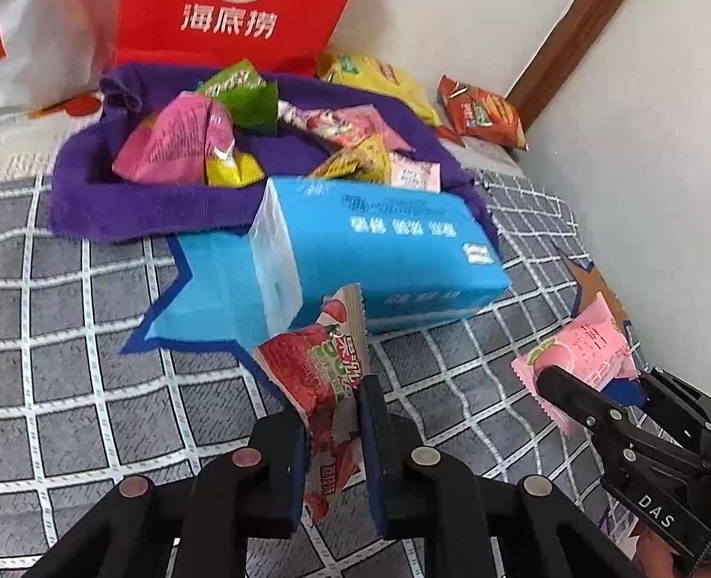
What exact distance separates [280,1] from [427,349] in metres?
0.346

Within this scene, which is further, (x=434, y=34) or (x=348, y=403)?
(x=434, y=34)

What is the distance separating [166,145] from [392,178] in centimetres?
19.8

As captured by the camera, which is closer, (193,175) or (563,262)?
(193,175)

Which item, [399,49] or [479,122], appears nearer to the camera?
[399,49]

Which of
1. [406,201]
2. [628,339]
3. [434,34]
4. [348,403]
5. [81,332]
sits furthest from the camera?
[434,34]

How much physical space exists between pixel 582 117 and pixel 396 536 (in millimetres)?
735

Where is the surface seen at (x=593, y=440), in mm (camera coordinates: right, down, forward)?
(117, 73, 141)

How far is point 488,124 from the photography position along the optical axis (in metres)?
0.541

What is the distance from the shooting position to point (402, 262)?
7.99 inches

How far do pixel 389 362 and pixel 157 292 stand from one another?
0.484 feet

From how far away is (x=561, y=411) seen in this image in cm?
16.7

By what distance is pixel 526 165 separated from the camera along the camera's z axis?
67.6cm

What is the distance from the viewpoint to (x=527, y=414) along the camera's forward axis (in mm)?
247

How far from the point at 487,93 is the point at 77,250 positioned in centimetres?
65.9

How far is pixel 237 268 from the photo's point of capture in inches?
8.85

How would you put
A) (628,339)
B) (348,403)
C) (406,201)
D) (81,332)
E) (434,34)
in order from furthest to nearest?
(434,34), (628,339), (406,201), (81,332), (348,403)

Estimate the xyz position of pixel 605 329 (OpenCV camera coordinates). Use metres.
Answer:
(0.133, 0.021, 0.162)

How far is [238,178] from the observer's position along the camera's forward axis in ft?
0.688

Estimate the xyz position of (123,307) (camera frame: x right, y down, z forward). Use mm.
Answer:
(-129, 10, 177)

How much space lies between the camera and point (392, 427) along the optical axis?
0.295ft

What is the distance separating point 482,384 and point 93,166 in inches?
12.01

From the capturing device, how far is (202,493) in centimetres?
6.1
